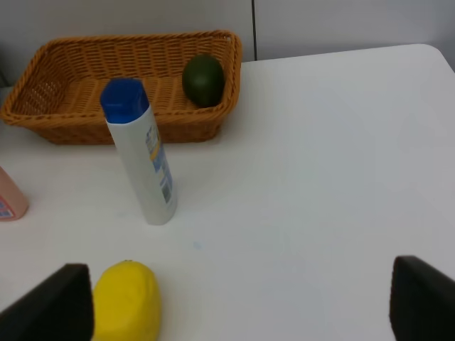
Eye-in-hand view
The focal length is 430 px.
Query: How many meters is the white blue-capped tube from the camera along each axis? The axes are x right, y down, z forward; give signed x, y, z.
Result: (-0.074, -0.012, 0.399)
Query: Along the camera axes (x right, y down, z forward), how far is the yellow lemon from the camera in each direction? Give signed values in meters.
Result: (-0.082, 0.107, 0.356)
